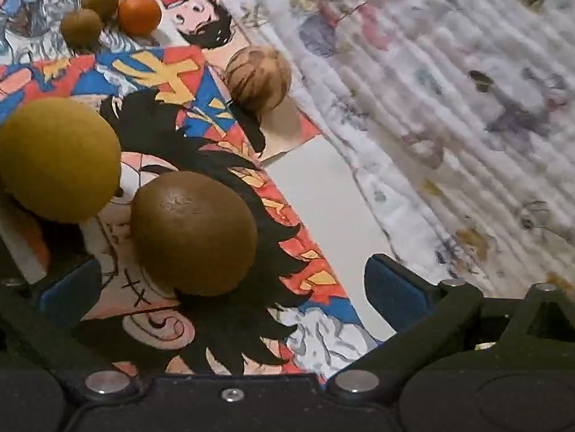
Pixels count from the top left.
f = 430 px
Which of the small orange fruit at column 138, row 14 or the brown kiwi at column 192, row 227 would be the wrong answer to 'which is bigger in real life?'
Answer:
the small orange fruit
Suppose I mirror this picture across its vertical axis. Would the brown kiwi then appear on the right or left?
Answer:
right
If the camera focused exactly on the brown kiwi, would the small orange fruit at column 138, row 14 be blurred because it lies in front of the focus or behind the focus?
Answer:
behind the focus
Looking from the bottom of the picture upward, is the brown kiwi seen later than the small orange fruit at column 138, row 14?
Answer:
no
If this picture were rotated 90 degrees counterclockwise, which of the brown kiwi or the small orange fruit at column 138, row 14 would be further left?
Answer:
the small orange fruit
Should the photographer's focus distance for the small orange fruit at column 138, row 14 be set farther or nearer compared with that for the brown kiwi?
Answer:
farther
